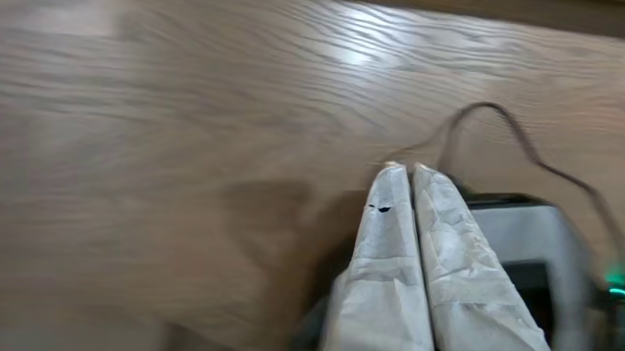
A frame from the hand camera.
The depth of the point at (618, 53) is 97 cm.
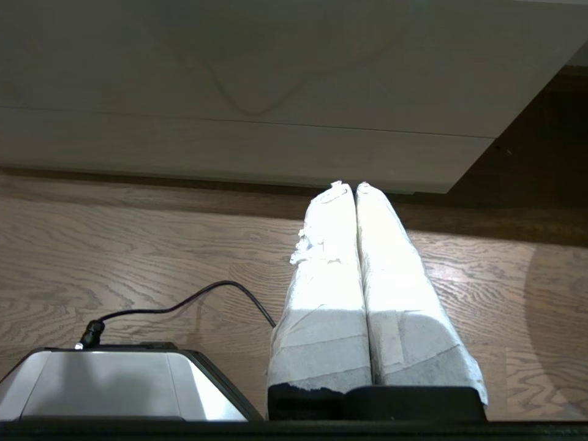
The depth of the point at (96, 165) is 85 cm.
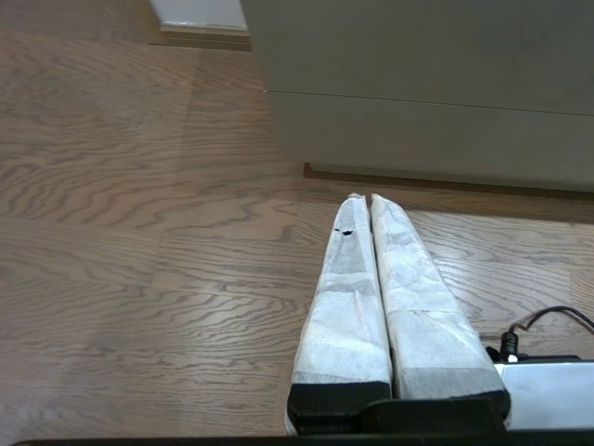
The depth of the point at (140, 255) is 96 cm.
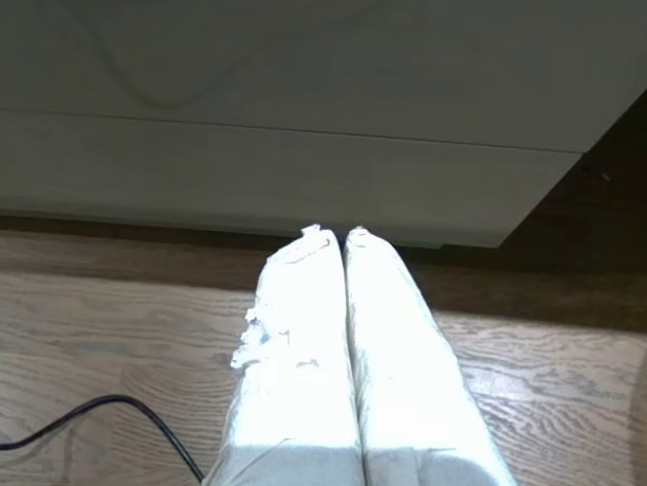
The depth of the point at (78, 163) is 69 cm.
